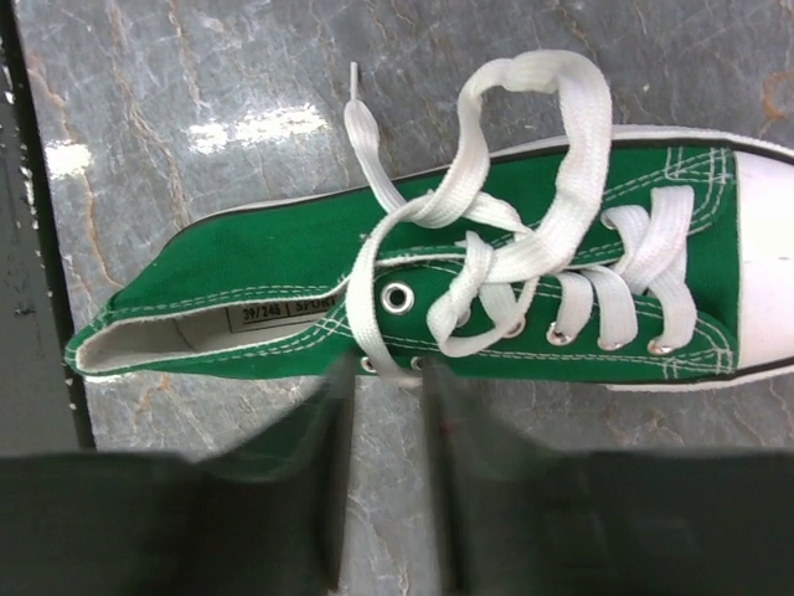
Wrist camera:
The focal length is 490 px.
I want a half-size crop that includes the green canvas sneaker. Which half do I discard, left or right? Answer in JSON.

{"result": "left"}

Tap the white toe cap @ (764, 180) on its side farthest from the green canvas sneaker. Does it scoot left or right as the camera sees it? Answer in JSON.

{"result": "left"}

